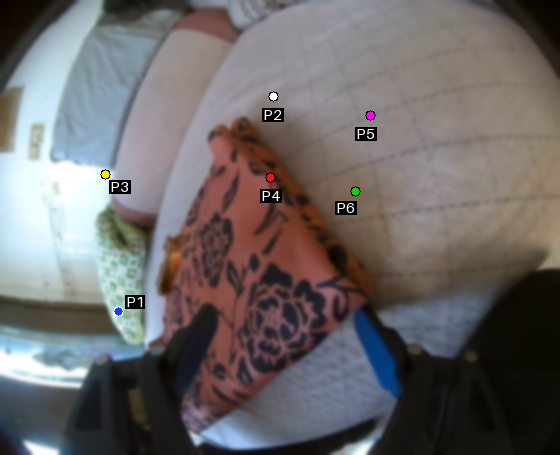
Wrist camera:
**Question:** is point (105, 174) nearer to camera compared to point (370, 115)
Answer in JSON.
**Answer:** {"estimate": false}

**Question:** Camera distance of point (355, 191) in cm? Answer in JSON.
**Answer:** {"estimate_cm": 13.4}

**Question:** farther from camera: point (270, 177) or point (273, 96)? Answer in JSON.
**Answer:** {"estimate": "point (273, 96)"}

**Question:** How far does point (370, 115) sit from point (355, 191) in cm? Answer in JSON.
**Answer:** {"estimate_cm": 5.9}

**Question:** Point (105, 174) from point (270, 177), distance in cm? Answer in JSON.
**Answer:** {"estimate_cm": 97.9}

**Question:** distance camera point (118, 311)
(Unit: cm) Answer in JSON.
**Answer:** {"estimate_cm": 65.8}

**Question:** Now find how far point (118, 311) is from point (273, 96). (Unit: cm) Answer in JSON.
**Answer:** {"estimate_cm": 91.1}

